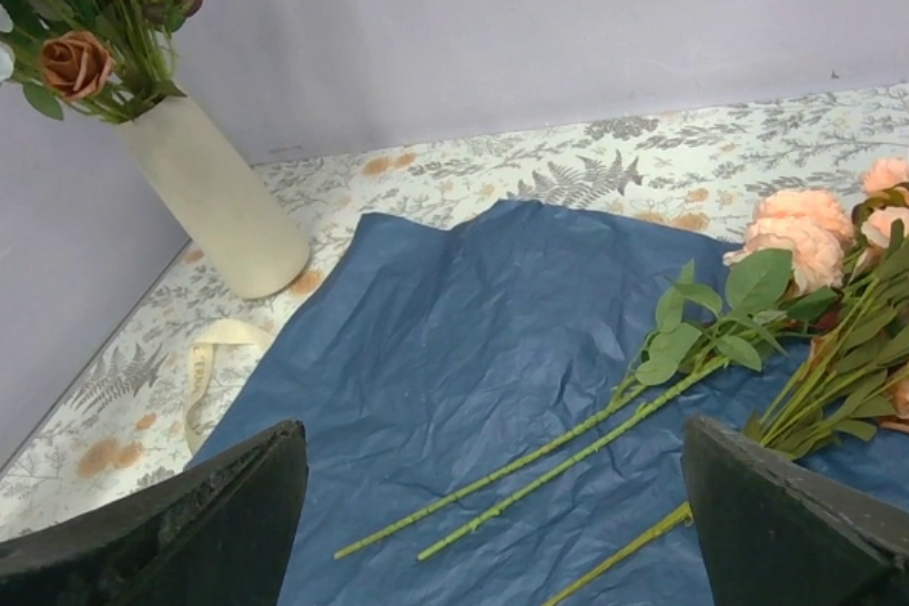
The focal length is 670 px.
To put the vase at the image centre by turning the camera, should the camera turn right or left?
(A) right (B) left
(B) left
If this picture were projected onto a screen, which side would the vase be on for the audience in front: left or right?
(A) left (B) right
(A) left
